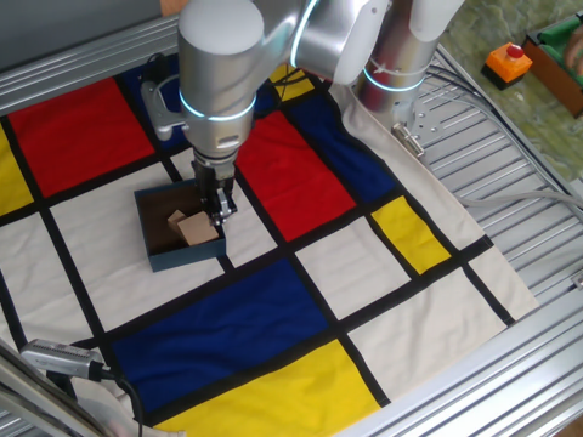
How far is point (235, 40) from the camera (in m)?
0.60
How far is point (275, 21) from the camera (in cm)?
64.1
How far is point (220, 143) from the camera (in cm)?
74.8
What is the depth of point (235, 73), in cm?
64.0
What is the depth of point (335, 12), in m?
0.67
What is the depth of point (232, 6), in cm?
58.4
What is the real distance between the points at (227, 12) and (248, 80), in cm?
10.0
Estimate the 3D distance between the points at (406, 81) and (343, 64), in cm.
42.5
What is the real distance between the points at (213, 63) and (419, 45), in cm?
50.6
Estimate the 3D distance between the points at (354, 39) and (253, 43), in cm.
13.3
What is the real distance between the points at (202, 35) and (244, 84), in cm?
8.9
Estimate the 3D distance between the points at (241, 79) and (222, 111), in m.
0.05
